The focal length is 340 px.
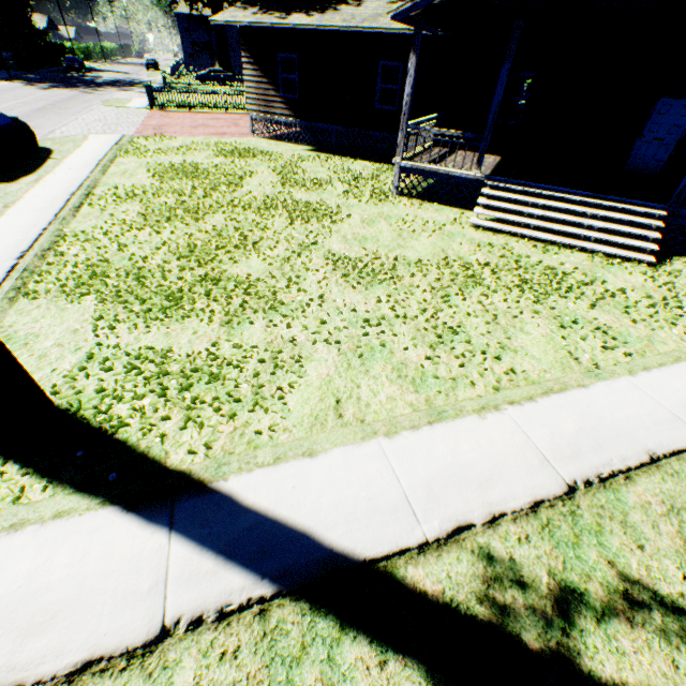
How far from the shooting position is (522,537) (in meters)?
3.26

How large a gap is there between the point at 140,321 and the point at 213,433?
2.77 m

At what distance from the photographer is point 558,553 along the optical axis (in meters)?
3.17

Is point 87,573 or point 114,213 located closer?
point 87,573

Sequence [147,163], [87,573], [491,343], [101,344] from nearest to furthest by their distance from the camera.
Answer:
[87,573], [101,344], [491,343], [147,163]

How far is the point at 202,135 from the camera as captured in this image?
1795 centimetres

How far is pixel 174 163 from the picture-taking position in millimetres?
13336

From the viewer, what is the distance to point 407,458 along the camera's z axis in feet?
12.6

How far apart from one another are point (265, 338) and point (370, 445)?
2452mm

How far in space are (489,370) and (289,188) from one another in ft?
31.4

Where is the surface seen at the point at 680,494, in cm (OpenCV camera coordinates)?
(363, 163, 370)

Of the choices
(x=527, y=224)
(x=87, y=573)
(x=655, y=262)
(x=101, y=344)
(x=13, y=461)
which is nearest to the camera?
(x=87, y=573)

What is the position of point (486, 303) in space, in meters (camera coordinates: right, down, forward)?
(2.79, -0.76, 6.69)

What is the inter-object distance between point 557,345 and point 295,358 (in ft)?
14.4

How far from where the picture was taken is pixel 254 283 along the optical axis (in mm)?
6750

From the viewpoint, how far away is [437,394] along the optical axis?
4750 mm

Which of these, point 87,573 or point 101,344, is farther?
point 101,344

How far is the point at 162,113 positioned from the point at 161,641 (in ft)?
96.0

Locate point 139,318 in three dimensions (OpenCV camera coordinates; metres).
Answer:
(-3.35, -0.40, 5.66)

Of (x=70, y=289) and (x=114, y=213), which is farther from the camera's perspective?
(x=114, y=213)

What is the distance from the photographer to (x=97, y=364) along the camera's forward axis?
4.80 meters

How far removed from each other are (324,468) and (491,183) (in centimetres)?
986

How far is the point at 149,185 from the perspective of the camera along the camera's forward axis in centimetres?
1102
